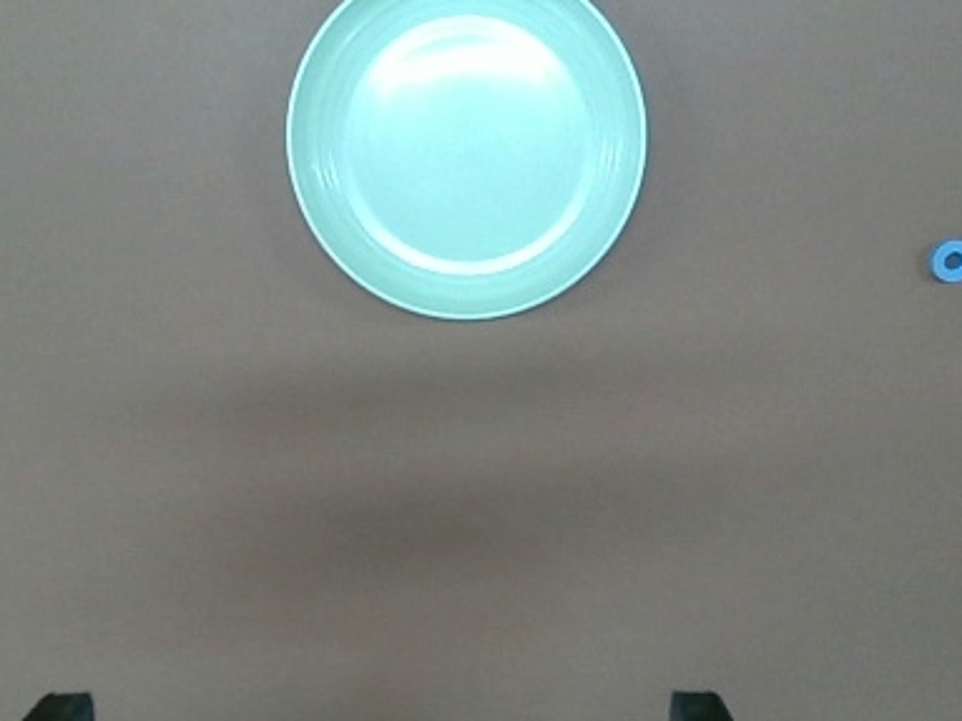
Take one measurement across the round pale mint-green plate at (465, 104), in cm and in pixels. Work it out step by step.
Actual size ≈ 19.6 cm
Edges: (287, 135), (644, 135)
Apparent size = 644 - 287 = 357 px
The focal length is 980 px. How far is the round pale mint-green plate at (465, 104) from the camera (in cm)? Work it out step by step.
Depth = focal length × actual size / apparent size = 980 × 19.6 / 357 = 53.8 cm
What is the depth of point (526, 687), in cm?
62.9
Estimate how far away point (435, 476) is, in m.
0.60
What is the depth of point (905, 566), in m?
0.61
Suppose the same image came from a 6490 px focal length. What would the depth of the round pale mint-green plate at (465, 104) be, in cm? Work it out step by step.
Depth = focal length × actual size / apparent size = 6490 × 19.6 / 357 = 356.3 cm
